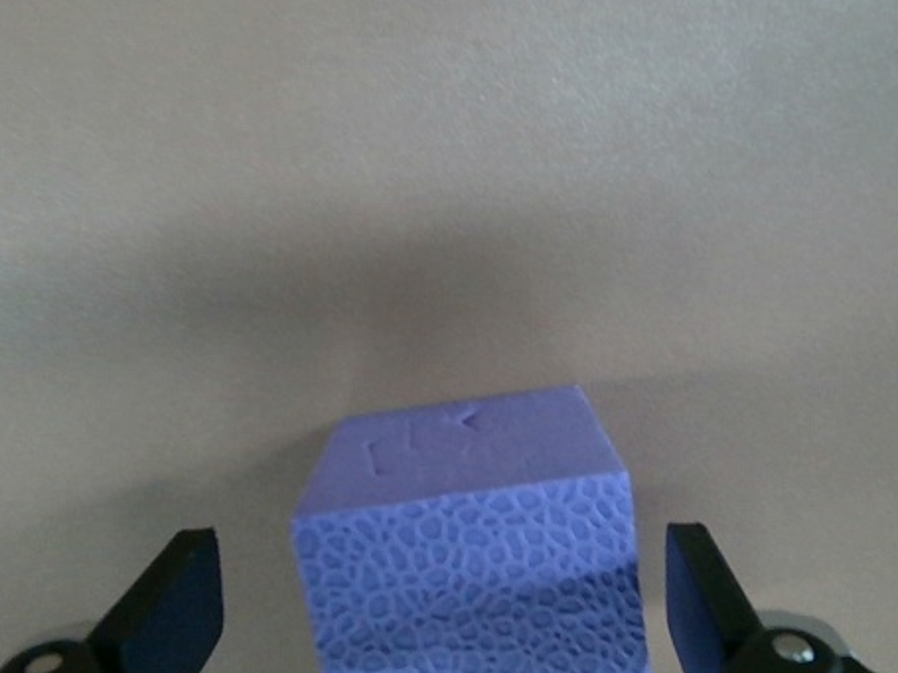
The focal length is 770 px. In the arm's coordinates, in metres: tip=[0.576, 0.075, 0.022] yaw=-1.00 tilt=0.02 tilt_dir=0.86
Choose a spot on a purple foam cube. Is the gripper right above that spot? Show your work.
Purple foam cube: pixel (464, 529)
Spot straight below the gripper: (443, 539)
Offset right in the picture ≈ 0.006 m
Offset up in the picture ≈ 0.014 m
Picture right, in the arm's axes = (cos(yaw), sin(yaw)) = (cos(-1.00), sin(-1.00)) = (0.540, -0.841)
Picture up, in the arm's axes = (-sin(yaw), cos(yaw)) = (0.841, 0.540)
Move = offset right × picture right + offset up × picture up = 0.006 × (0.540, -0.841) + 0.014 × (0.841, 0.540) = (0.015, 0.003) m
Goal = tip + move = (0.576, 0.075) + (0.015, 0.003) = (0.591, 0.078) m
Distance to move = √(0.015² + 0.003²) = 0.015 m
Lined up (within 0.02 m)? 0.015 < 0.02, so yes
